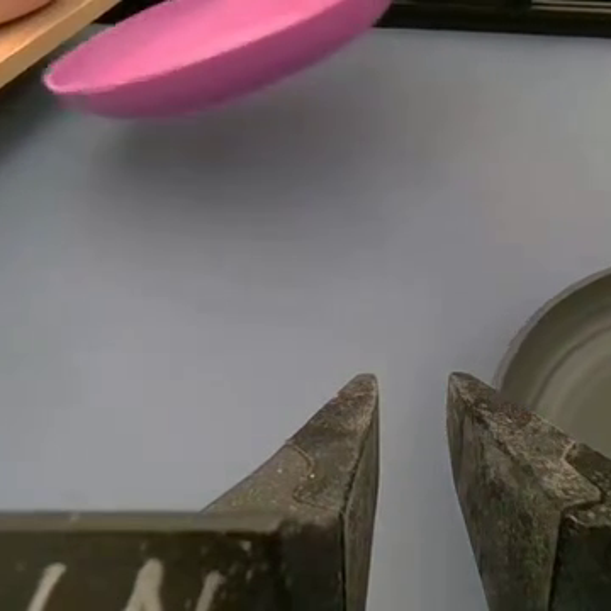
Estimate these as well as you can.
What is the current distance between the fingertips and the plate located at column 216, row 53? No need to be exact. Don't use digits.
Nineteen centimetres.
